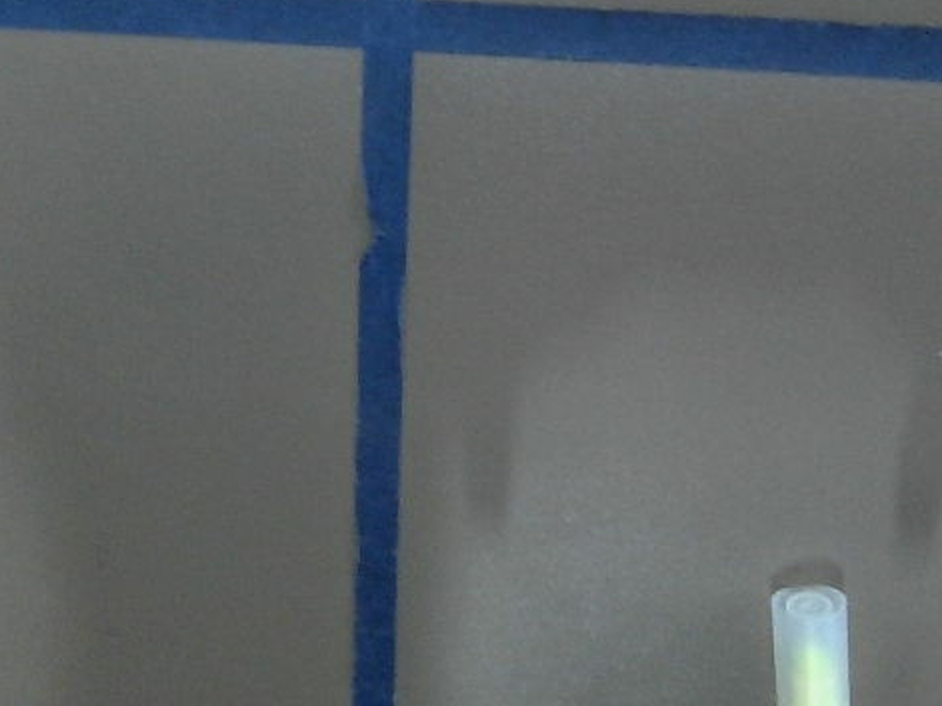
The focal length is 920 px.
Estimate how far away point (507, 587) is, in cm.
20.8
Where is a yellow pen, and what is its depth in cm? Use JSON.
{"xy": [811, 617], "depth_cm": 19.9}
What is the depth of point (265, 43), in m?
0.187
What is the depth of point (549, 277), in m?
0.193
